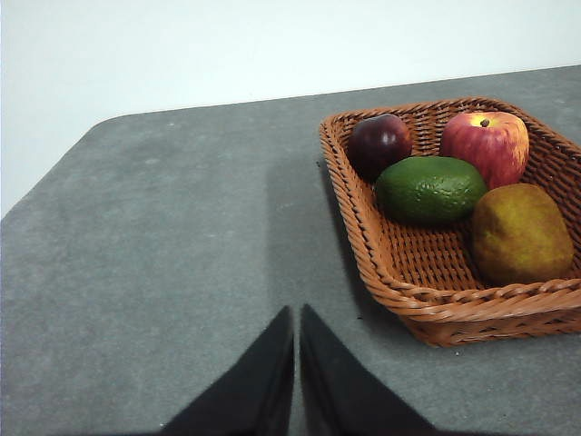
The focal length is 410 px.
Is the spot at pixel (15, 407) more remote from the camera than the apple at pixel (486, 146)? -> no
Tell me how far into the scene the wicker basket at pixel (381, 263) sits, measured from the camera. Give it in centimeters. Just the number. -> 22.4
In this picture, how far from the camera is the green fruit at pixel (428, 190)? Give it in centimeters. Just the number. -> 30.7
